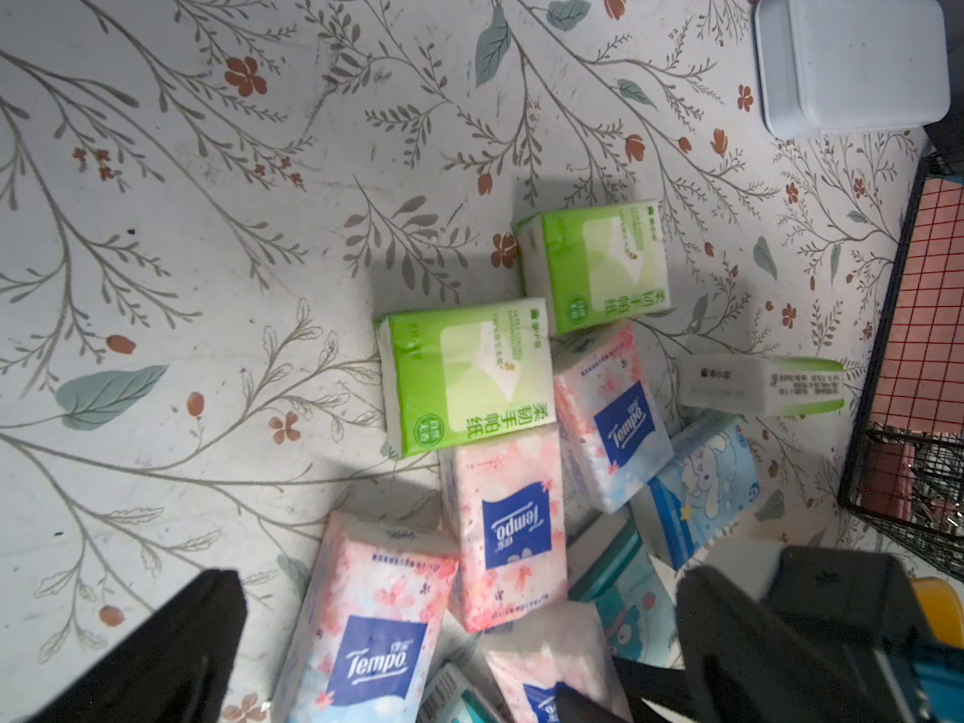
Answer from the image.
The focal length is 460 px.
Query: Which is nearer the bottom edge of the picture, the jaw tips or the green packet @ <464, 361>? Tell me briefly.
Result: The jaw tips are nearer the bottom of the picture than the green packet @ <464, 361>.
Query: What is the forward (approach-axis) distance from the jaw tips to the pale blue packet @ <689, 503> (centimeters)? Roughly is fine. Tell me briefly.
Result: Roughly 12 cm.
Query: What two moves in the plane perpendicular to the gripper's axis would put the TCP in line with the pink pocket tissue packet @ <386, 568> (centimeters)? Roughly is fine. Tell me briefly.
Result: Move 2 cm to the left and 6 cm down.
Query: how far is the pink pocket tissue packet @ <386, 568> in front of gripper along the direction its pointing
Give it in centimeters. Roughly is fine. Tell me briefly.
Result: Approximately 5 cm.
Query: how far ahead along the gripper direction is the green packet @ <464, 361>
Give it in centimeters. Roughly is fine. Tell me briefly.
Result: Roughly 10 cm.
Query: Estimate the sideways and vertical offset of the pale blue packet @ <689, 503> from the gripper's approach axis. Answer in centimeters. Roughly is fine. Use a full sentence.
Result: Move the gripper 13 cm to the right and 10 cm down.
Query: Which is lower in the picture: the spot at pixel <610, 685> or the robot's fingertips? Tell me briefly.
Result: The spot at pixel <610, 685> is lower in the picture.
